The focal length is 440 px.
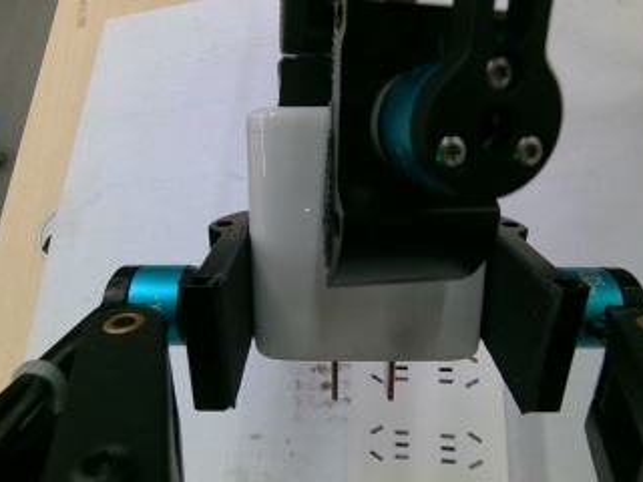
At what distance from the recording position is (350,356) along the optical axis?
0.319 feet

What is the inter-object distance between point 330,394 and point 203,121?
0.252 meters

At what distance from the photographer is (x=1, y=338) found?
0.395m

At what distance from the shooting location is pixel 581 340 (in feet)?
0.254

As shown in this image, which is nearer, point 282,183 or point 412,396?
point 282,183

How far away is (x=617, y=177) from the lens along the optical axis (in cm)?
28.2

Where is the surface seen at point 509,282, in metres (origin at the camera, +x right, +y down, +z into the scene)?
(0.037, 0.008, 0.085)

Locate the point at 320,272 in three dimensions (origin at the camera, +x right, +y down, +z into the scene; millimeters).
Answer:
(0, 6, 91)

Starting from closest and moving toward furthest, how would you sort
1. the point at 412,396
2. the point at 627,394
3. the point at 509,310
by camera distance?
the point at 627,394 → the point at 509,310 → the point at 412,396

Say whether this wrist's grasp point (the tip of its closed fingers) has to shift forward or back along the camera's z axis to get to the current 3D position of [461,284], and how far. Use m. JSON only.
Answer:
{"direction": "back", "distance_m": 0.020}

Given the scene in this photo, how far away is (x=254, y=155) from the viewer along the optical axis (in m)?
0.089

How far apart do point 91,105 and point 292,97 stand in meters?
0.395

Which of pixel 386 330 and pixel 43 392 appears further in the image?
pixel 386 330

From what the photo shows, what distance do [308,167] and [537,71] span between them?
0.043 m

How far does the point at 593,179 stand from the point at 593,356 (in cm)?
11.4

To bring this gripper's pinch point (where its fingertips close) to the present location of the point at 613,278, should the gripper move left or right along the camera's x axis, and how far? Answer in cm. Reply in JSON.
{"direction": "right", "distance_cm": 4.4}

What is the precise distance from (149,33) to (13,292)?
11.12 inches

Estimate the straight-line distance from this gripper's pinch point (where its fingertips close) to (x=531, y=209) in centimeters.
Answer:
22.2

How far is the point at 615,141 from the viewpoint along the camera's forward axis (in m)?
0.288

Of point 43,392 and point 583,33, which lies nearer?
point 43,392

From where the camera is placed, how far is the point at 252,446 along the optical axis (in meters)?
0.294

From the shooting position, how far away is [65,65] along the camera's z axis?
475 mm

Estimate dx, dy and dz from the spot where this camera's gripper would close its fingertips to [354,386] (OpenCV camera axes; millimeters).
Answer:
(9, 85, 149)

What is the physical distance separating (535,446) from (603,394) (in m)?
0.219

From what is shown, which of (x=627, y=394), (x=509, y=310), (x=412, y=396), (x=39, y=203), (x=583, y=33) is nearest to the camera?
(x=627, y=394)

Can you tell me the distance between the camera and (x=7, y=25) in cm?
156.6

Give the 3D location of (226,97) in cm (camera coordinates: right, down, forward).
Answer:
(-8.4, -12.7, 38.4)
